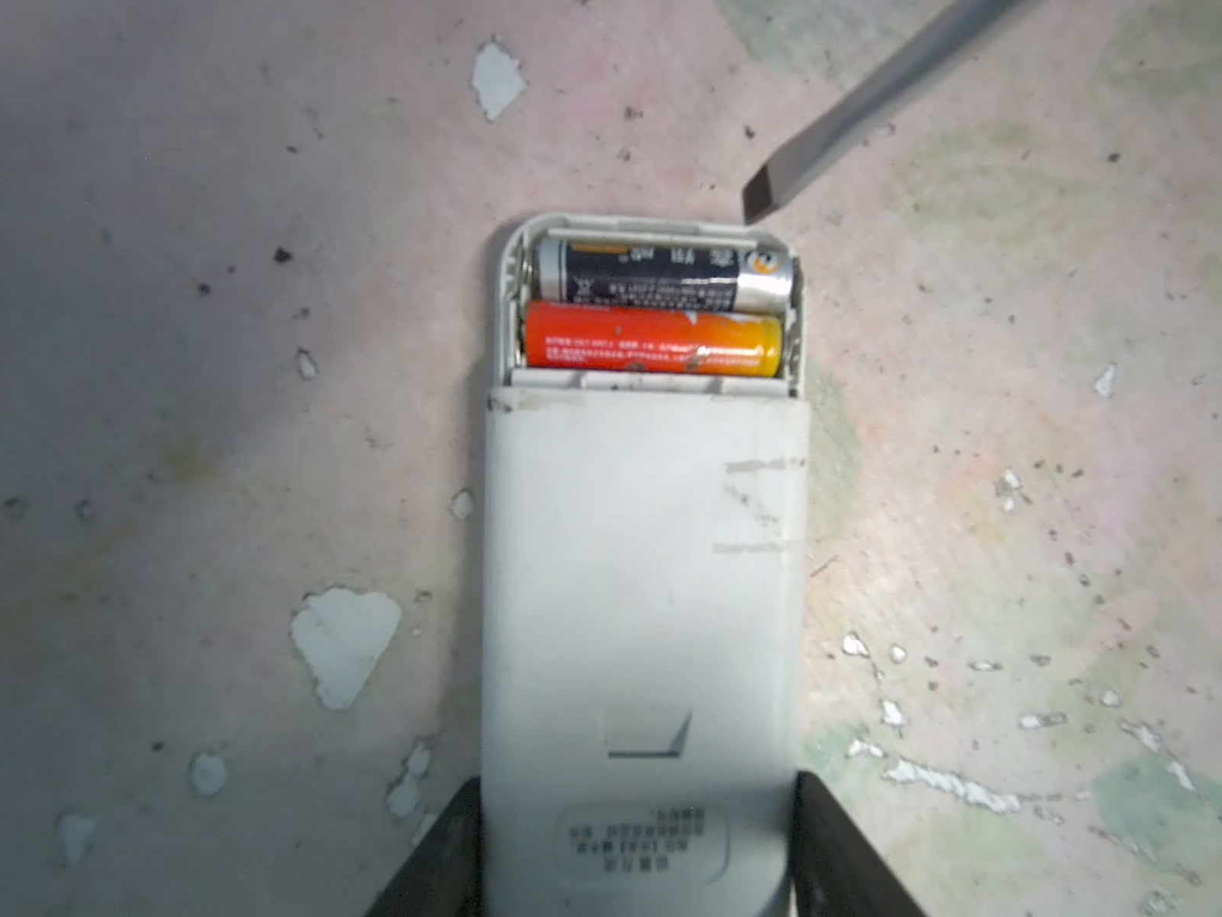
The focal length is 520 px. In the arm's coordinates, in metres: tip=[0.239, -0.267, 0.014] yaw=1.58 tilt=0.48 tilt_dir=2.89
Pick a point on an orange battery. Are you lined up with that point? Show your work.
Orange battery: at (571, 335)
Going straight down, the gripper lands at: (631, 798)
Gap right in the picture ≈ -0.010 m
Gap up in the picture ≈ 0.075 m
Picture right, in the arm's axes = (cos(yaw), sin(yaw)) = (cos(1.58), sin(1.58)) = (-0.009, 1.000)
Picture up, in the arm's axes = (-sin(yaw), cos(yaw)) = (-1.000, -0.009)
Move = gap right × picture right + gap up × picture up = -0.010 × (-0.009, 1.000) + 0.075 × (-1.000, -0.009) = (-0.075, -0.011) m
New position = tip + move = (0.239, -0.267) + (-0.075, -0.011) = (0.164, -0.278) m
Distance to move = √((-0.075)² + (-0.011)²) = 0.076 m
Lined up (within 0.02 m)? 0.076 ≥ 0.02, so no
